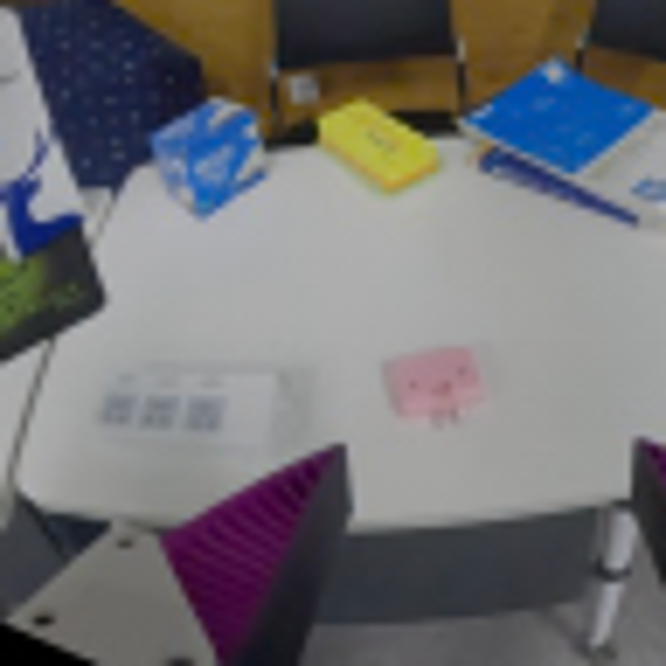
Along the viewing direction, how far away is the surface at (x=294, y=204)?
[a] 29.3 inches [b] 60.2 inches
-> [a] 29.3 inches
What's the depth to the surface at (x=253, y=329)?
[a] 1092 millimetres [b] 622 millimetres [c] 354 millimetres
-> [b] 622 millimetres
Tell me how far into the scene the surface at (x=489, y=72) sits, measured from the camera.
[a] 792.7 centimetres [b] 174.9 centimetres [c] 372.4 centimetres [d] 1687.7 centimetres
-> [b] 174.9 centimetres
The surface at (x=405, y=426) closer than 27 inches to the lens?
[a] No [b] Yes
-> [b] Yes
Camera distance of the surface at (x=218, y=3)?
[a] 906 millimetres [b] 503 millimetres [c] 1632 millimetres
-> [c] 1632 millimetres
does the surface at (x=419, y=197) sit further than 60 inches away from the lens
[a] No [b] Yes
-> [a] No
